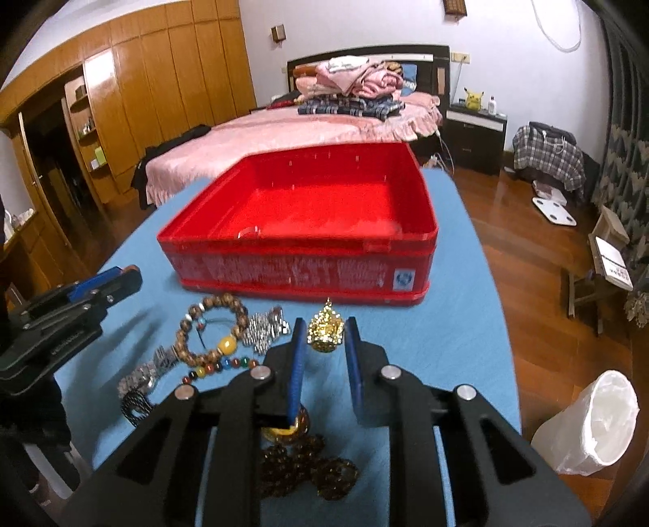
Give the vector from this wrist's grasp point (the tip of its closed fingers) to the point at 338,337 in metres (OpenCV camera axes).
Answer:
(0.005, 0.000, -0.006)

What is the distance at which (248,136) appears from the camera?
1.065 meters

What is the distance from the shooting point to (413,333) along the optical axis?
176 millimetres

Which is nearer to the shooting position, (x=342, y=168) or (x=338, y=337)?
(x=338, y=337)

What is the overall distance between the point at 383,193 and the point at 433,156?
1698 millimetres

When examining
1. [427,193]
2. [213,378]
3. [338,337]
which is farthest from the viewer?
[427,193]

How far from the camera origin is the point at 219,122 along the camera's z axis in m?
2.834

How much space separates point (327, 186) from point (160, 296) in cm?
28.3

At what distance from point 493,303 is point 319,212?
0.233 m

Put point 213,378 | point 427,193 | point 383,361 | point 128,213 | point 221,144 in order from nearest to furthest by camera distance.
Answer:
point 383,361, point 213,378, point 427,193, point 221,144, point 128,213

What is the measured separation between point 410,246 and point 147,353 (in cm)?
24.9

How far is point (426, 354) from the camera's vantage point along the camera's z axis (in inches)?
6.38

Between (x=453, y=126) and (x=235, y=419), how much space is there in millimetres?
2062

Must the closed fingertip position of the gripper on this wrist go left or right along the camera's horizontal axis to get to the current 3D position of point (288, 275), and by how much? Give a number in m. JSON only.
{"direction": "left", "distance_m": 0.030}

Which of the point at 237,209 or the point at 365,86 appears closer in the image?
the point at 237,209

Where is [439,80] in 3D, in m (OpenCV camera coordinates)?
(0.978, -1.602, 1.532)

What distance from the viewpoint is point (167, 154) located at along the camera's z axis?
4.254 feet

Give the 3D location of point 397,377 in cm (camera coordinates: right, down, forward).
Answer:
(2.3, 3.5, 7.1)

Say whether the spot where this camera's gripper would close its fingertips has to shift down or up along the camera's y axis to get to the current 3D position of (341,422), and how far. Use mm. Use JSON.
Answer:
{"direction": "down", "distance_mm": 62}

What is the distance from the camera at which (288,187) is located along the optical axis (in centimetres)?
38.9

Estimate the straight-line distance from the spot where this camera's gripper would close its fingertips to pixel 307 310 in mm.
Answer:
78

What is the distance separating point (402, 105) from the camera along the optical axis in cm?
119.2

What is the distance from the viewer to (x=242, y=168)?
353 mm

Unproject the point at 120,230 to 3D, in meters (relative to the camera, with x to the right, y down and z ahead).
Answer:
(-1.983, -0.344, 1.786)

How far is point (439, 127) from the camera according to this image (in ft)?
5.244

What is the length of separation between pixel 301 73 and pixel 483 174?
1611 millimetres

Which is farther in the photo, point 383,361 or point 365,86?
point 365,86
